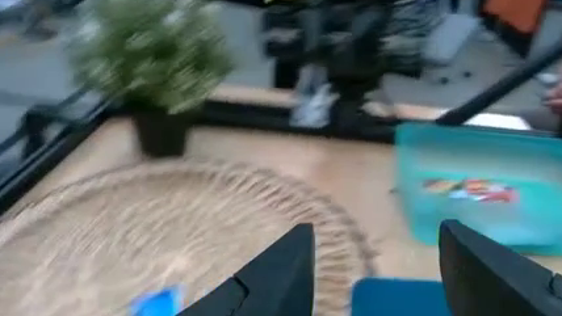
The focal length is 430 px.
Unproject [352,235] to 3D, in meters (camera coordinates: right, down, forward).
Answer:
(0.079, 0.084, 0.456)

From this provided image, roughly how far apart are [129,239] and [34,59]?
3253 mm

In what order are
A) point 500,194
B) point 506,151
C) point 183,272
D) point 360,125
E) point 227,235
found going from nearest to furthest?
point 183,272 → point 227,235 → point 500,194 → point 506,151 → point 360,125

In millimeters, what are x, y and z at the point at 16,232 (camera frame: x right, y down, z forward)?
(-250, 72, 438)

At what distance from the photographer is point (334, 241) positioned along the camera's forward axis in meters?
0.446

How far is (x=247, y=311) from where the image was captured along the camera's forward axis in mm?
64

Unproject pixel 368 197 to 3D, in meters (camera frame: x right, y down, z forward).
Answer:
(0.111, 0.049, 0.525)

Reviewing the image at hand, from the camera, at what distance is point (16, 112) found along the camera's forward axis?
2523mm

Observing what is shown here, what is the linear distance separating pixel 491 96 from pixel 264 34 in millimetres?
356

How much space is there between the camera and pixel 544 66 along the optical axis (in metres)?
0.570

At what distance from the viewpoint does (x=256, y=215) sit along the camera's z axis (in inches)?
18.87

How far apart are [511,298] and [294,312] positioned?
1.51 inches

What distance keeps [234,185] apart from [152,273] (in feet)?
0.529

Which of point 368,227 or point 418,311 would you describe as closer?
point 418,311

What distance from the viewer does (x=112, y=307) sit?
363mm

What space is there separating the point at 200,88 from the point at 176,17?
79 millimetres

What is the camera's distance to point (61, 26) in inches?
153.45

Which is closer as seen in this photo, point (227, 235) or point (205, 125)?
point (227, 235)

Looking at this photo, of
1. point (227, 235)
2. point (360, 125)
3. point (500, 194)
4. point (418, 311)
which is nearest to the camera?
point (418, 311)

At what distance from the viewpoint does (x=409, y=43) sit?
17.45 inches

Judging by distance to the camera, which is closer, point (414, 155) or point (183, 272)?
point (183, 272)

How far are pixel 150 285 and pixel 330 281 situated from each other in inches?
6.29

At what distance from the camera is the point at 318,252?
1.415ft
